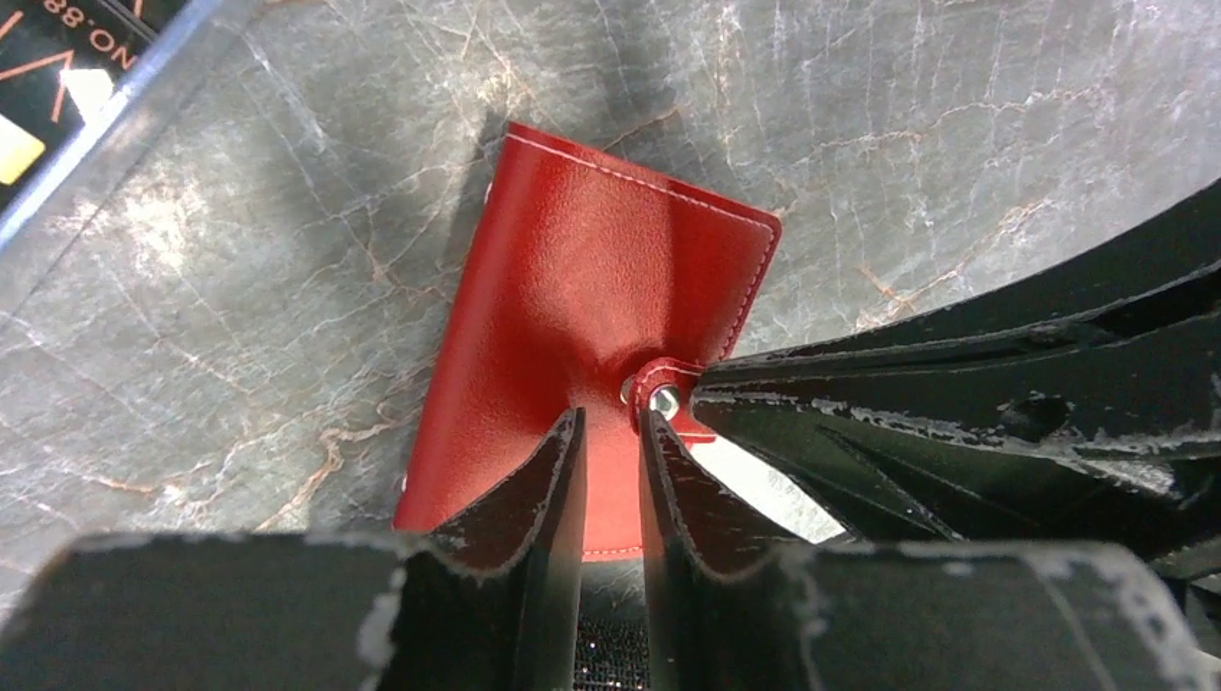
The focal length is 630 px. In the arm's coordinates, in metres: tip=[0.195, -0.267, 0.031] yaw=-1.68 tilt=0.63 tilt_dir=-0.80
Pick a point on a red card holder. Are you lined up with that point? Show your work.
Red card holder: pixel (616, 259)
Going straight down, the gripper lands at: (596, 406)
Gap right in the image ≈ 0.006 m
Gap up in the image ≈ 0.038 m
Image right, in the arm's axes = (cos(yaw), sin(yaw)) = (cos(-1.68), sin(-1.68)) = (-0.109, -0.994)
Image up, in the arm's axes = (-sin(yaw), cos(yaw)) = (0.994, -0.109)
Move = gap right × image right + gap up × image up = 0.006 × (-0.109, -0.994) + 0.038 × (0.994, -0.109) = (0.037, -0.010) m
Target = tip + move = (0.195, -0.267) + (0.037, -0.010) = (0.232, -0.277) m
Distance to move = √(0.037² + (-0.010)²) = 0.038 m
Lined up (within 0.02 m)? 0.038 ≥ 0.02, so no
